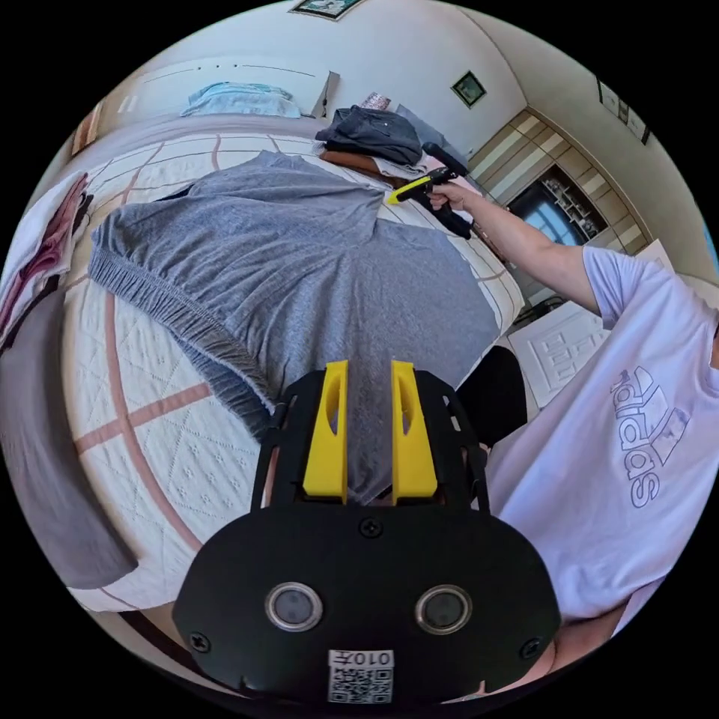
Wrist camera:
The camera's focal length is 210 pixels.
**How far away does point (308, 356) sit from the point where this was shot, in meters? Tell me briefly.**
From the lens, point (308, 356) is about 0.201 m away.

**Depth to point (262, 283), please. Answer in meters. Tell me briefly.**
In camera coordinates, point (262, 283) has a depth of 0.196 m.

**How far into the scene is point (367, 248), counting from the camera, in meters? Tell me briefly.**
The range from the camera to point (367, 248) is 0.316 m.

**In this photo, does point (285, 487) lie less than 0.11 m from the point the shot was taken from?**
Yep

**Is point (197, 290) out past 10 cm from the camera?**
Yep

